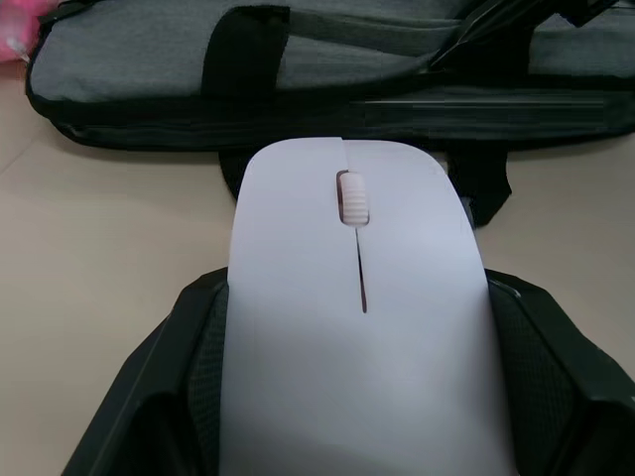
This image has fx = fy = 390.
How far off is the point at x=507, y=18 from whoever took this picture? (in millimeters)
185mm.
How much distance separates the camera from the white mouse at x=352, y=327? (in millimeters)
72mm.
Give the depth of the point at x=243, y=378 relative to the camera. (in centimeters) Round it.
7cm.
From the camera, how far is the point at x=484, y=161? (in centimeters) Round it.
22cm.
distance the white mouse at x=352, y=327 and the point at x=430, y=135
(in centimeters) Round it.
17cm.
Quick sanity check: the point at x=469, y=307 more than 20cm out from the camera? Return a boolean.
False
